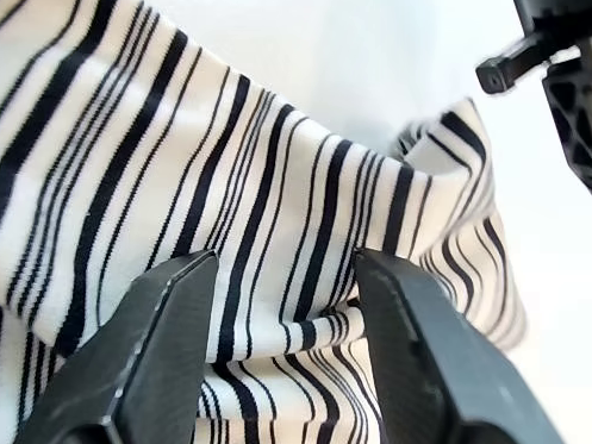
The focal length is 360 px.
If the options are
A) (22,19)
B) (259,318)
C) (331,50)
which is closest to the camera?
(22,19)

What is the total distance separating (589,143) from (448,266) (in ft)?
0.22

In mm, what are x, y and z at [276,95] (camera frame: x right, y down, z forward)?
(-6, -40, 117)

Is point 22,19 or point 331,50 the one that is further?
point 331,50

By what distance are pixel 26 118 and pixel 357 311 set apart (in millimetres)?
102

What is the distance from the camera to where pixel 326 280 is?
0.383 ft

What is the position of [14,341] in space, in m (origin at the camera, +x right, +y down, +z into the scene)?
(-0.062, 0.026, 0.078)

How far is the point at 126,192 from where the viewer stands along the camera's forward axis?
0.09 m

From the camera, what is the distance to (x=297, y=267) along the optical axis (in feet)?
0.38

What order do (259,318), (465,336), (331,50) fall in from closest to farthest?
(465,336) < (259,318) < (331,50)

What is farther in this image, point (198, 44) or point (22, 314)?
point (198, 44)

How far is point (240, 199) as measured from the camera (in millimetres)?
109

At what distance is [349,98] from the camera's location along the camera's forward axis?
14.3 centimetres

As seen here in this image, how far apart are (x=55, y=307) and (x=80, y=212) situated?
2.3cm

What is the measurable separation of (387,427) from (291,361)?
0.140 feet

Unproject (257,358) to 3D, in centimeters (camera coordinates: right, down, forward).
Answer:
(-1.1, 4.1, 10.6)

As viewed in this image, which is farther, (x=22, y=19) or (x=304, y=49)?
(x=304, y=49)

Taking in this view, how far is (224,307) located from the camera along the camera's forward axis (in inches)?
4.10

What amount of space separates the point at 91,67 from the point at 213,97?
31mm

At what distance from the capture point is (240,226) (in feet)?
0.36

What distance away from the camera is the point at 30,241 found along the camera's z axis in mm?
78

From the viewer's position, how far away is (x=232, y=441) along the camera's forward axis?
9.8 cm

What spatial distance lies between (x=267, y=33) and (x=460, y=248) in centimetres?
10.6
